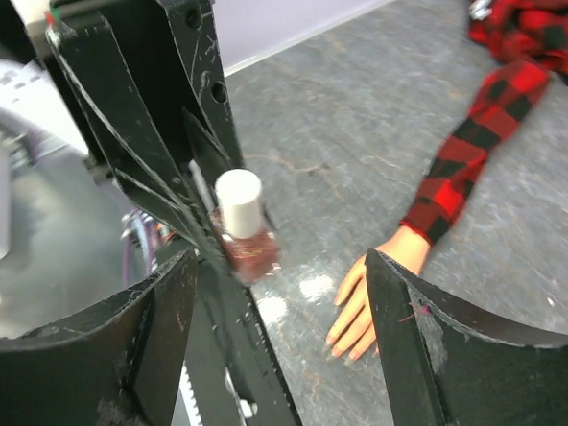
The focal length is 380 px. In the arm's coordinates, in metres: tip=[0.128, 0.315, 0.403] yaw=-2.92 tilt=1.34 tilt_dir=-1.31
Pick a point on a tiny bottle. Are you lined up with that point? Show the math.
Tiny bottle: at (248, 242)
Spot straight below the gripper: (334, 356)
Gap right in the picture ≈ -0.016 m
Gap up in the picture ≈ 0.012 m
Picture right, in the arm's axes = (cos(yaw), sin(yaw)) = (cos(-2.92), sin(-2.92)) = (-0.976, -0.220)
Picture up, in the arm's axes = (-sin(yaw), cos(yaw)) = (0.220, -0.976)
Move = gap right × picture right + gap up × picture up = -0.016 × (-0.976, -0.220) + 0.012 × (0.220, -0.976) = (0.018, -0.008) m
Target = tip + move = (0.128, 0.315) + (0.018, -0.008) = (0.146, 0.307) m
Length of the move = √(0.018² + (-0.008)²) = 0.01970 m
Lined up (within 0.02 m)? 0.01970 < 0.02, so yes
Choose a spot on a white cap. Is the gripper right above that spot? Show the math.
White cap: at (238, 187)
Spot straight below the gripper: (334, 356)
Gap right in the picture ≈ -0.012 m
Gap up in the picture ≈ 0.022 m
Picture right, in the arm's axes = (cos(yaw), sin(yaw)) = (cos(-2.92), sin(-2.92)) = (-0.976, -0.220)
Picture up, in the arm's axes = (-sin(yaw), cos(yaw)) = (0.220, -0.976)
Move = gap right × picture right + gap up × picture up = -0.012 × (-0.976, -0.220) + 0.022 × (0.220, -0.976) = (0.017, -0.019) m
Target = tip + move = (0.128, 0.315) + (0.017, -0.019) = (0.145, 0.296) m
Length of the move = √(0.017² + (-0.019)²) = 0.025 m
Lined up (within 0.02 m)? 0.025 ≥ 0.02, so no
